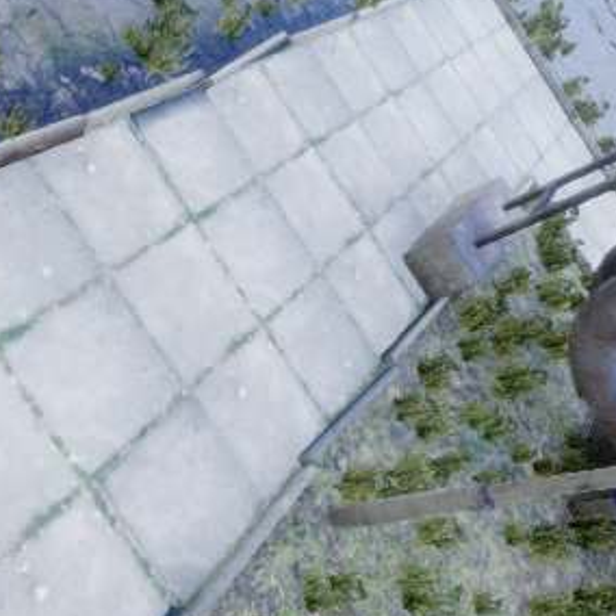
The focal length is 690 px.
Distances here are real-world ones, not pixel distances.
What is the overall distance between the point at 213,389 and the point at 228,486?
686mm

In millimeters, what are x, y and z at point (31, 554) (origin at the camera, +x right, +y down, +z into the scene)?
(-1544, 1355, 3759)

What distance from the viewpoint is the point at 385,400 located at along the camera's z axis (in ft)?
20.9

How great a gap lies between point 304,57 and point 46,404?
16.1 feet

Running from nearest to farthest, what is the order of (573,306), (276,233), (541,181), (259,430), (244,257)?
(259,430) → (244,257) → (276,233) → (573,306) → (541,181)

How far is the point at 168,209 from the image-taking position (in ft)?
17.3

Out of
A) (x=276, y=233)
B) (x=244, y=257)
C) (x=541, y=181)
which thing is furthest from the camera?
(x=541, y=181)

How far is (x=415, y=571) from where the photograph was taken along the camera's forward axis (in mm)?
5732

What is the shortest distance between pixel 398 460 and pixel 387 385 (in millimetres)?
675

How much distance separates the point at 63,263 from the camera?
14.7 feet

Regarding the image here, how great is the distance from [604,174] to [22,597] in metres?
11.8

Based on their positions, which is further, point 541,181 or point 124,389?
point 541,181

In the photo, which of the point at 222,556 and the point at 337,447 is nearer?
the point at 222,556

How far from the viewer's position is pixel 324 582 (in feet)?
16.2

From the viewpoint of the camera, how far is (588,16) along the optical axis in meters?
15.9

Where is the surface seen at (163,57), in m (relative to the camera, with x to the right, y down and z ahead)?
(-1.19, -2.05, 5.43)

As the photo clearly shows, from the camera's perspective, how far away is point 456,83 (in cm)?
981

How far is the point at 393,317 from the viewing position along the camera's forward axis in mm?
6898

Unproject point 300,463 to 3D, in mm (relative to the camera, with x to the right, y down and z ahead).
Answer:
(-96, 1163, 5401)

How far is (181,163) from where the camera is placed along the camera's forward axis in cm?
550

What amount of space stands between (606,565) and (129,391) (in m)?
5.98

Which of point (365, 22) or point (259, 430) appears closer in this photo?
point (259, 430)

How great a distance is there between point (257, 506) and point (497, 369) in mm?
3864
